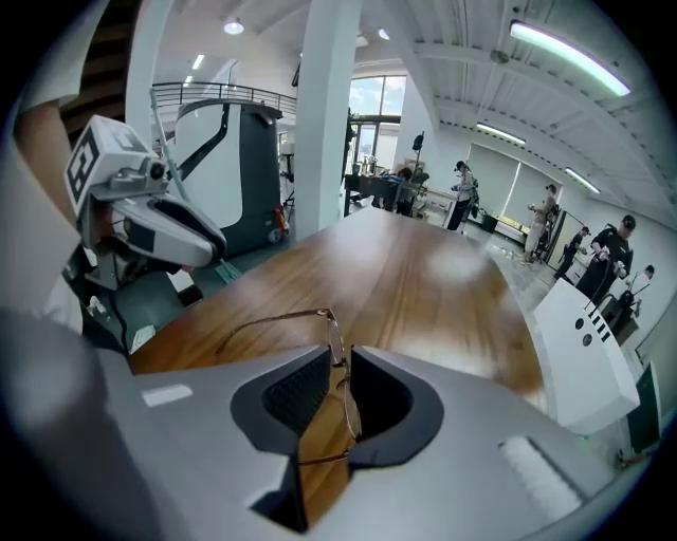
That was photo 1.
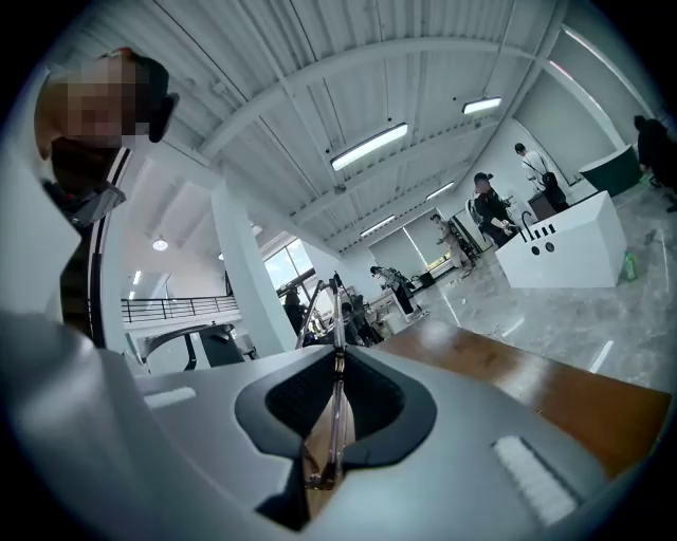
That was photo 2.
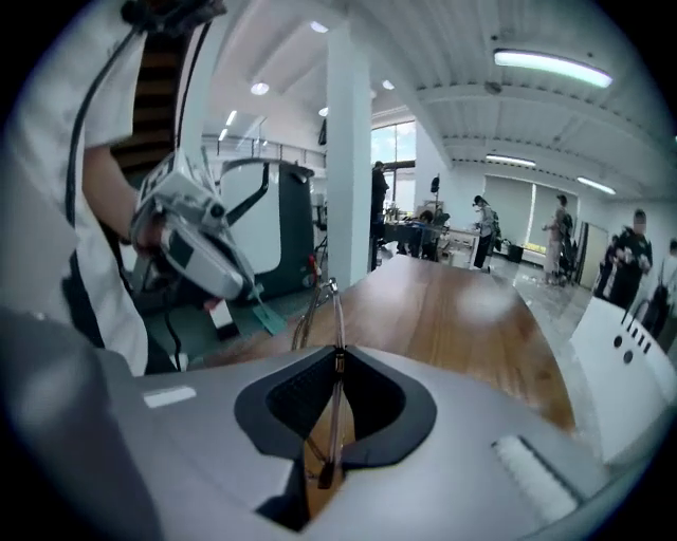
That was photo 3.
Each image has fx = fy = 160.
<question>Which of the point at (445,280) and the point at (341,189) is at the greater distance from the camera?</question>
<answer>point at (341,189)</answer>
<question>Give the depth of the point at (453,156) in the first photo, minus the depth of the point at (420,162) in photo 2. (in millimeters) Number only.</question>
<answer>634</answer>
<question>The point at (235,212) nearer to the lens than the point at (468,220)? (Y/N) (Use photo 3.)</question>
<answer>Y</answer>
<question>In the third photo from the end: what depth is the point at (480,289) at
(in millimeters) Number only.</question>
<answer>315</answer>
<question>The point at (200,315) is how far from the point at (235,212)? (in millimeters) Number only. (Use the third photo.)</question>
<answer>768</answer>
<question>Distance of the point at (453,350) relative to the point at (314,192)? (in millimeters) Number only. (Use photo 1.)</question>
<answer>972</answer>
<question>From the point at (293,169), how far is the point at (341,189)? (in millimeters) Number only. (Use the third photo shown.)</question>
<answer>426</answer>
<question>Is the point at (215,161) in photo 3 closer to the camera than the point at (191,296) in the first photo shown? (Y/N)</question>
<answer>N</answer>
